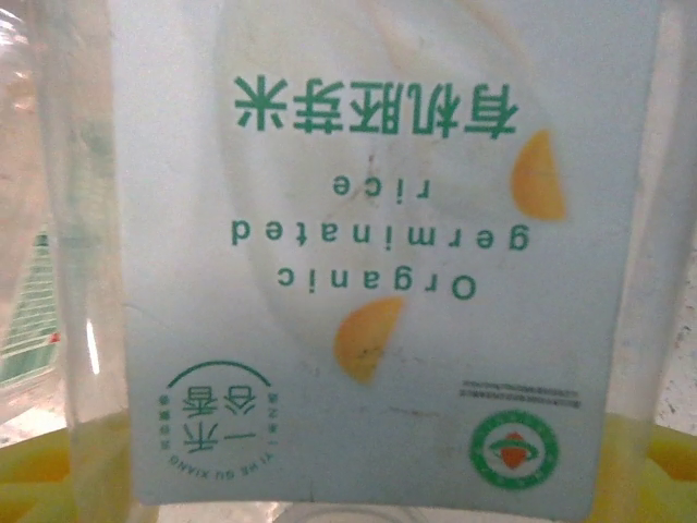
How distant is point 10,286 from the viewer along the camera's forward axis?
0.457 feet

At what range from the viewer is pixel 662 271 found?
0.472 ft

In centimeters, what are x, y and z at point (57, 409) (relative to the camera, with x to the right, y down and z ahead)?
(-9.8, 4.8, 14.0)

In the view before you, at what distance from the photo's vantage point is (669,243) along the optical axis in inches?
5.64

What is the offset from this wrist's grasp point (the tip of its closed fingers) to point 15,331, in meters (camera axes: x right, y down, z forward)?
(-0.112, -0.013, 0.046)

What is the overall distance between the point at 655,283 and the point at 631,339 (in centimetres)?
2.1

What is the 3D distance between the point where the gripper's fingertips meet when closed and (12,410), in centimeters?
12.3

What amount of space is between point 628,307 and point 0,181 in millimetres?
214

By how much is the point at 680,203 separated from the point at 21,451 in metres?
0.187

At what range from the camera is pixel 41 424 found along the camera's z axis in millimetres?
140

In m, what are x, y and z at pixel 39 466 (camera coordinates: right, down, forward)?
(-0.051, 0.033, 0.070)

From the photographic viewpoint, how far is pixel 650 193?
140 millimetres

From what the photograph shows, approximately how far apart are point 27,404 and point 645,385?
21.0 cm

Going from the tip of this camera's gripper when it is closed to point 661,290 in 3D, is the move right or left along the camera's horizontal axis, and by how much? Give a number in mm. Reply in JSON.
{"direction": "right", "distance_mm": 105}

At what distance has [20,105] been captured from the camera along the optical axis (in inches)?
5.37

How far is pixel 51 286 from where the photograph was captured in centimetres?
13.8

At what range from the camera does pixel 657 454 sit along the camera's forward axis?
0.068 meters

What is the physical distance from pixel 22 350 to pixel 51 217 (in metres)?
0.045

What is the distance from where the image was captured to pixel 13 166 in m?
0.139

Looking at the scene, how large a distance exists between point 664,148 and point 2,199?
0.717 ft

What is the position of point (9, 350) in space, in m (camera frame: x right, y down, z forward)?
(-0.113, 0.028, 0.139)
